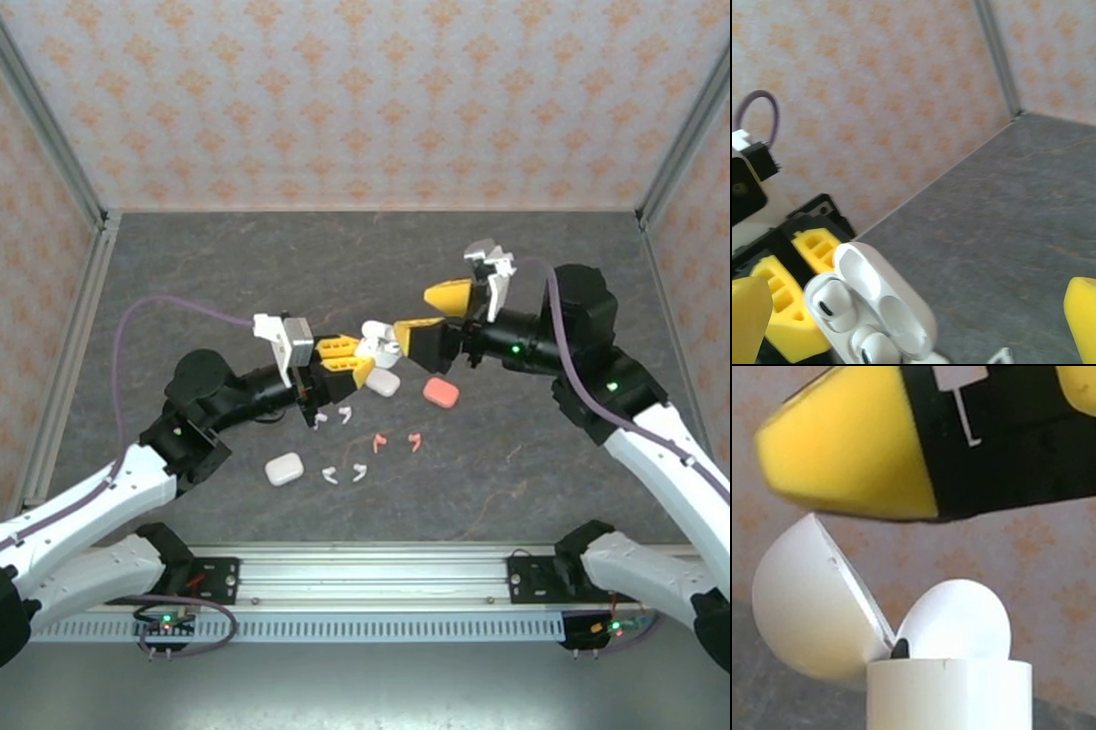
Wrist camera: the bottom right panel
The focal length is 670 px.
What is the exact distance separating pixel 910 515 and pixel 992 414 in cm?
4.3

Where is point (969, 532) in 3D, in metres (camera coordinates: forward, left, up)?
(0.753, -0.064, 0.017)

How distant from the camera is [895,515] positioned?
7.81 inches

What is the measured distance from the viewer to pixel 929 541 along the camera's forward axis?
774mm

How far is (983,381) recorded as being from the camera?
21.2cm

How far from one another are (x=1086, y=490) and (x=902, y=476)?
5.5 cm

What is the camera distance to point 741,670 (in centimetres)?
69.2

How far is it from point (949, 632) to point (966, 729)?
1.6 cm

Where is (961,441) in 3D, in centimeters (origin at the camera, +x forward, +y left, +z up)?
(21.9, -1.6, 3.5)

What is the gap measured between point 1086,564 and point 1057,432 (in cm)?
54.3

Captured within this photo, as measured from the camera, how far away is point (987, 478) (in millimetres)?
218

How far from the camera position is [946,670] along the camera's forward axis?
0.07m

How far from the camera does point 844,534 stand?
813 mm

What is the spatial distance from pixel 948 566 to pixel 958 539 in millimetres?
36

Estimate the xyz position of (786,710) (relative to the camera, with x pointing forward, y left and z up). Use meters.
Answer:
(0.637, 0.119, -0.153)

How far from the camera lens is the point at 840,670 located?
0.276 ft

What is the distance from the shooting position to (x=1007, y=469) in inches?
8.30
